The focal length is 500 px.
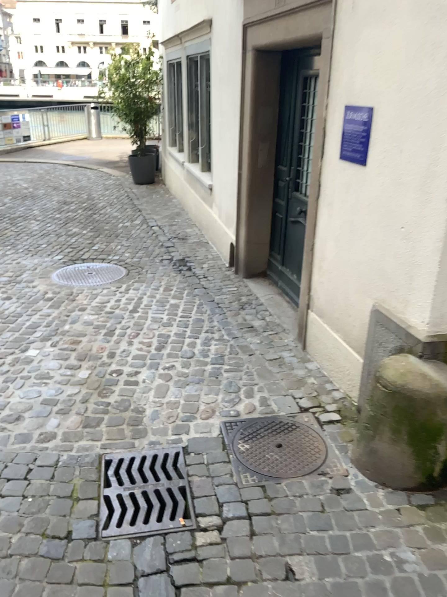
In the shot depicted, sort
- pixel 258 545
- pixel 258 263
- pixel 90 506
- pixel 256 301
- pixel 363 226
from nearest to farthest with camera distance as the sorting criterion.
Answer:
pixel 258 545 < pixel 90 506 < pixel 363 226 < pixel 256 301 < pixel 258 263

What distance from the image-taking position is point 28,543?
6.16 ft

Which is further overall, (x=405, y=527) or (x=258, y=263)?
(x=258, y=263)

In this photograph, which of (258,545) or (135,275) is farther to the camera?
(135,275)

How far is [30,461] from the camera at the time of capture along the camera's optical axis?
2316 mm

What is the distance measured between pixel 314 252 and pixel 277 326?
0.92 metres

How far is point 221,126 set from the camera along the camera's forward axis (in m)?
4.91

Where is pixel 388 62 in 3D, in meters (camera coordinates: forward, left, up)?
(2.24, -0.75, 1.03)

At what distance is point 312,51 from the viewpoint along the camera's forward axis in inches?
143

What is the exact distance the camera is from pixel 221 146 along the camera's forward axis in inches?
195

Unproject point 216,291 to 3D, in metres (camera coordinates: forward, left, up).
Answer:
(4.53, 0.05, 0.00)

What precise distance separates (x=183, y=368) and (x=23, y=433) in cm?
106

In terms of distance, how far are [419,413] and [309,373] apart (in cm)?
114

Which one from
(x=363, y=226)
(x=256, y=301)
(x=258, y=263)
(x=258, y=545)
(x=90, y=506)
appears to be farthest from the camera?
(x=258, y=263)

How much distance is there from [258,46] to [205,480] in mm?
3200

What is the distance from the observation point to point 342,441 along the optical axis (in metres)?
2.52

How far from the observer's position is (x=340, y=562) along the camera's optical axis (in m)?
1.81

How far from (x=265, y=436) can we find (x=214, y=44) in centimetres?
399

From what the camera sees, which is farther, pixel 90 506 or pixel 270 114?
pixel 270 114

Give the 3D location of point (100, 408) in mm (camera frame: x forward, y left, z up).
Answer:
(2773, 679, -643)

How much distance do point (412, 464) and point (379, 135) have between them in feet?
4.86

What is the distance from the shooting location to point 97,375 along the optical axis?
3100mm

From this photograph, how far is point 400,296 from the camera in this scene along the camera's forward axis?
2.29 metres
